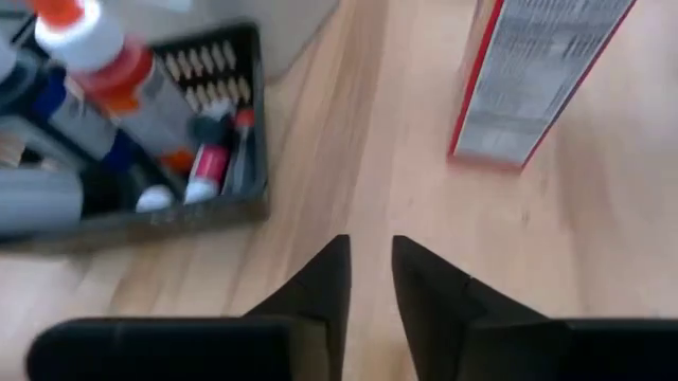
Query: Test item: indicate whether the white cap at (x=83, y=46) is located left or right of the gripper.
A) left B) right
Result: A)
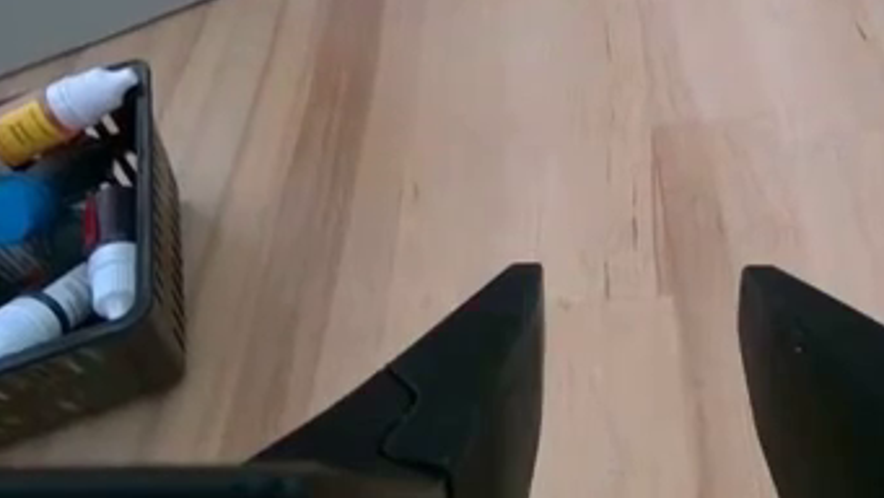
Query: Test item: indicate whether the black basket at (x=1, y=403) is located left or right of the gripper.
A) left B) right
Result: A)
